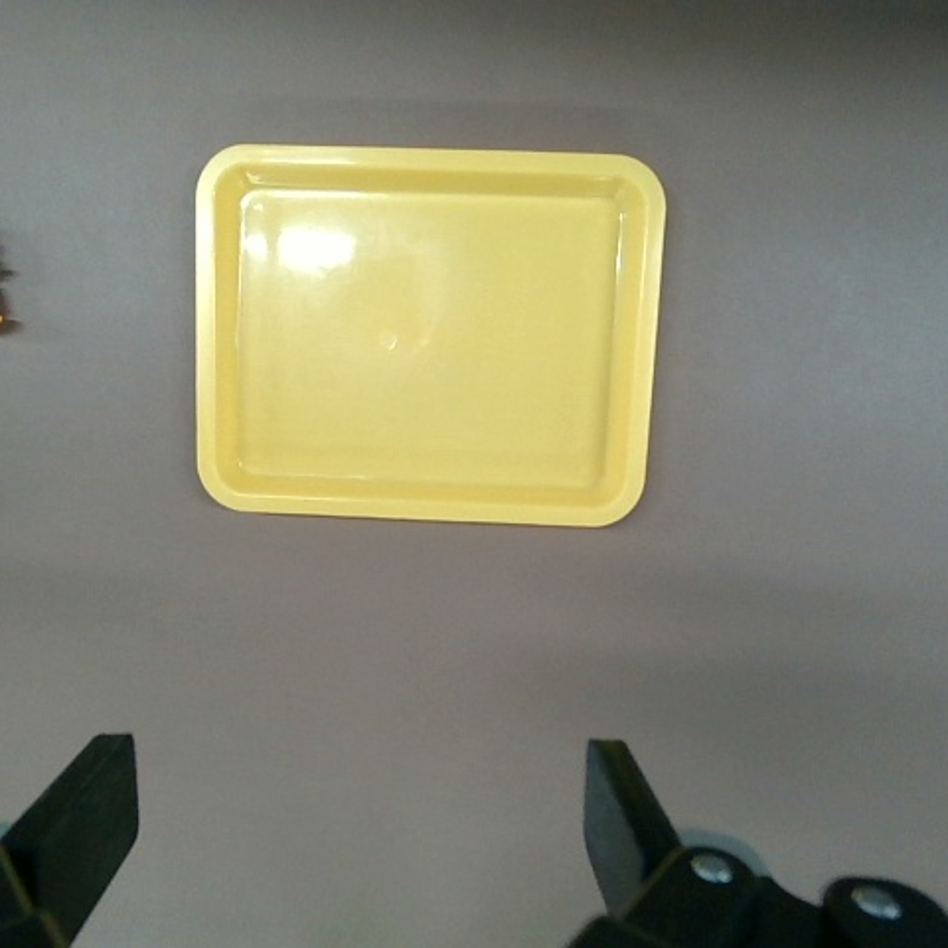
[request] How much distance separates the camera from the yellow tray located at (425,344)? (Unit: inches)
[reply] approx. 23.0 in
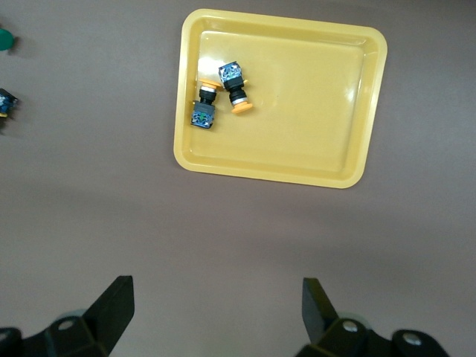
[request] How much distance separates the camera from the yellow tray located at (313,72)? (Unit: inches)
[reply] approx. 19.6 in
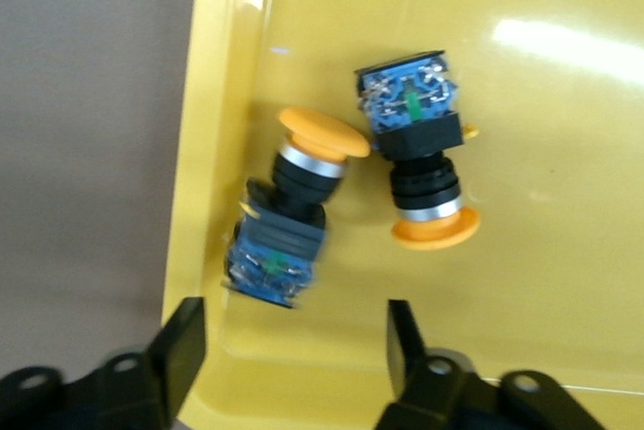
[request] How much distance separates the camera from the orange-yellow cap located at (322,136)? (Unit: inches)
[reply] approx. 7.0 in
